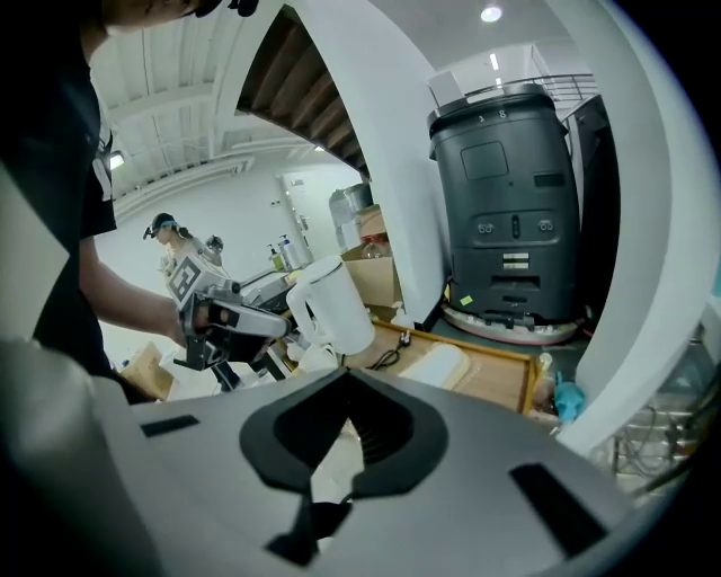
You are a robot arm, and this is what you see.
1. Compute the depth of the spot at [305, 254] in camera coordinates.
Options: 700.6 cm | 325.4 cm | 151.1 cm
325.4 cm
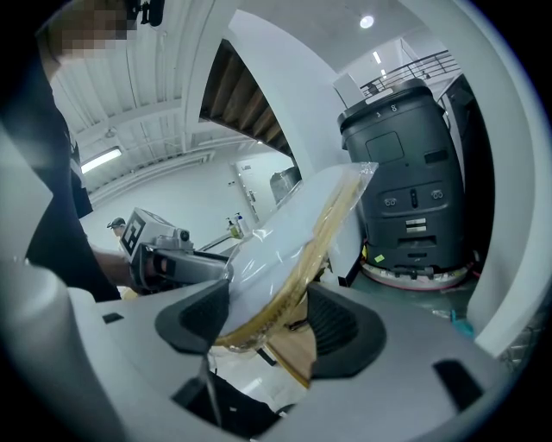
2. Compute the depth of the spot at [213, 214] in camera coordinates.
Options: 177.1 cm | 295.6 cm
295.6 cm
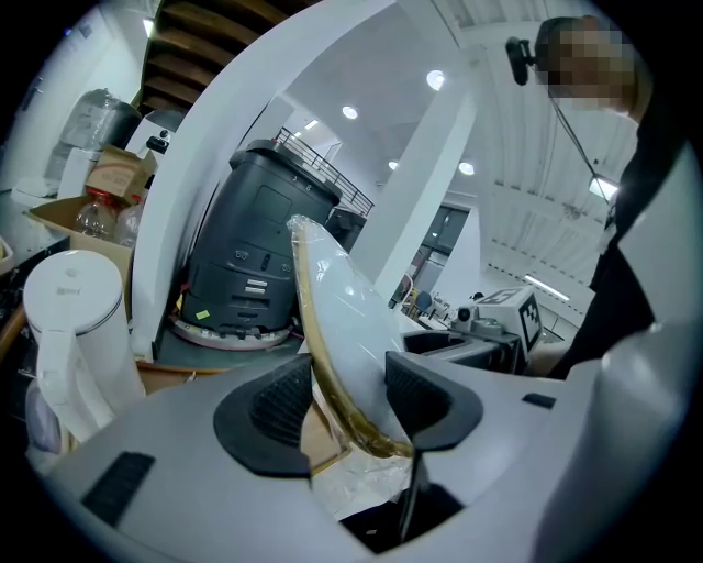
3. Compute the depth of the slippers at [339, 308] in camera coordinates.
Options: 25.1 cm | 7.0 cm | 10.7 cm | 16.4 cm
10.7 cm
